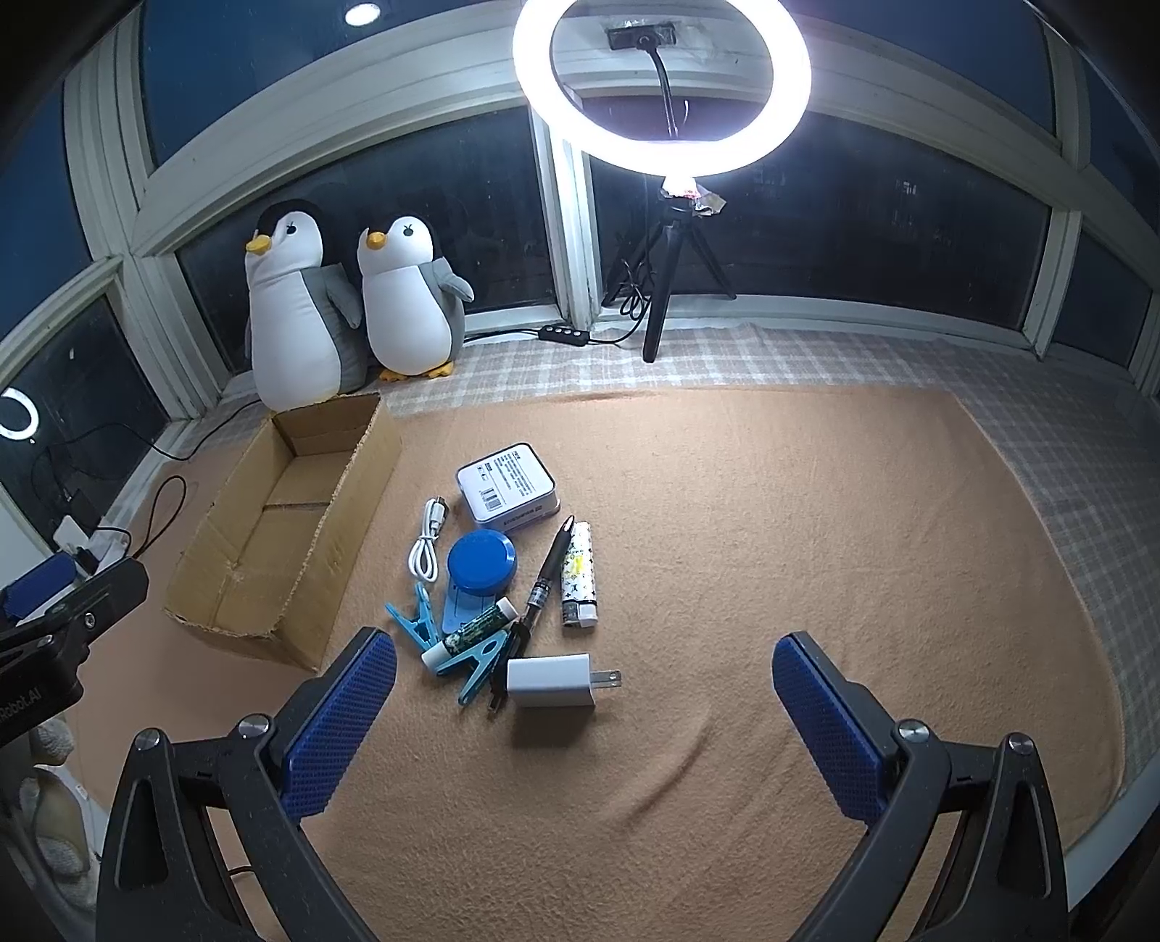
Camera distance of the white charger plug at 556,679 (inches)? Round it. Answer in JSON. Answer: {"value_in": 9}
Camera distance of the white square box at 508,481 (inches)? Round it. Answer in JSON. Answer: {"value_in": 14}
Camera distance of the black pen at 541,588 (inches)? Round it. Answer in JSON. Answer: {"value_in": 12}
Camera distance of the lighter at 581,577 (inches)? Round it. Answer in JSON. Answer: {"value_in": 12}
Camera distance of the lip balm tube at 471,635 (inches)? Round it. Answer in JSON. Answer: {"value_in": 11}
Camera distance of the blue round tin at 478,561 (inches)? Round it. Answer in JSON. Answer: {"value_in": 12}
